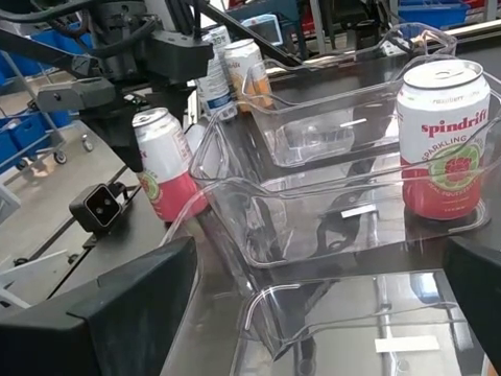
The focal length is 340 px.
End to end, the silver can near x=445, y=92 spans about 129 mm.
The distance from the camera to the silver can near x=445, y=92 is 235 mm.
